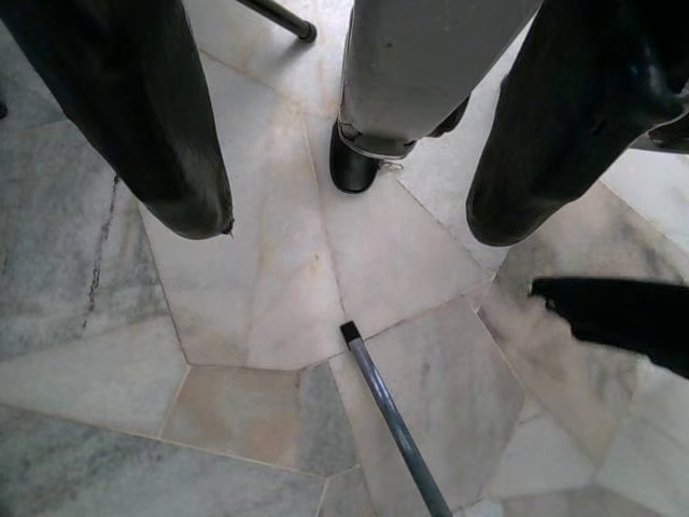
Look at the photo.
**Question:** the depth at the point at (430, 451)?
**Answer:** Approximately 661 millimetres

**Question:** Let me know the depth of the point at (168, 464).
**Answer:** Approximately 661 millimetres

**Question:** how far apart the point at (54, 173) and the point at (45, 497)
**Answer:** Approximately 490 millimetres

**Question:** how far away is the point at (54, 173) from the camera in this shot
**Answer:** Approximately 651 millimetres

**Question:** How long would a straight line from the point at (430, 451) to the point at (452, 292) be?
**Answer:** Approximately 245 millimetres

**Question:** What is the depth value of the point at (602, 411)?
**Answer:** Approximately 672 millimetres

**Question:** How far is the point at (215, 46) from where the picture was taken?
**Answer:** Approximately 637 millimetres

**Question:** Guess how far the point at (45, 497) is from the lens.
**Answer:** Approximately 666 millimetres

